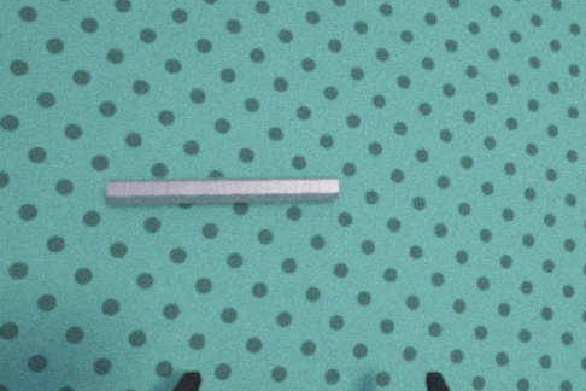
* **the spot at pixel (140,310) side relative to gripper (left/right):** Left.
* **forward distance from the jaw tips along the gripper's axis to the spot at pixel (179,360):** 0.014 meters.
* **fingertip-to-driver bit displacement:** Left 0.032 meters, then up 0.038 meters, then forward 0.043 meters.
* **fingertip offset to the spot at pixel (162,87):** Left 0.054 meters, then up 0.066 meters, then forward 0.067 meters.
* **the spot at pixel (179,360) lateral displacement from the jaws:** Left 0.045 meters.
* **remaining gripper advance to the spot at pixel (140,310):** 0.021 meters.
